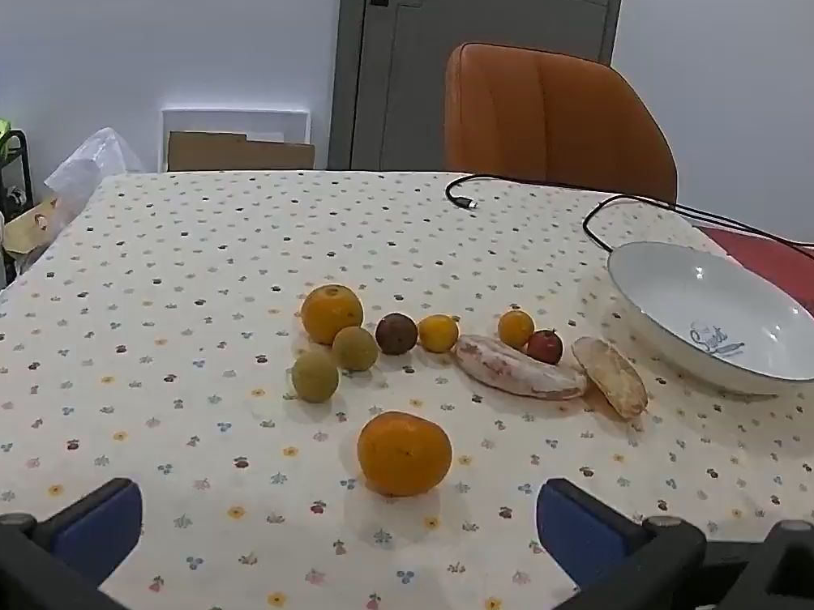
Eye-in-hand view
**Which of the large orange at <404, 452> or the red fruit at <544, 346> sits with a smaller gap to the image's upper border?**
the red fruit

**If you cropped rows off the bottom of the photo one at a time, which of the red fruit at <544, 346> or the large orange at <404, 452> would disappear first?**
the large orange

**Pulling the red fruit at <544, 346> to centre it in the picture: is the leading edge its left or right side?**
left

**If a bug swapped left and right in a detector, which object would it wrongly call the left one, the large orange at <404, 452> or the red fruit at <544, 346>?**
the red fruit

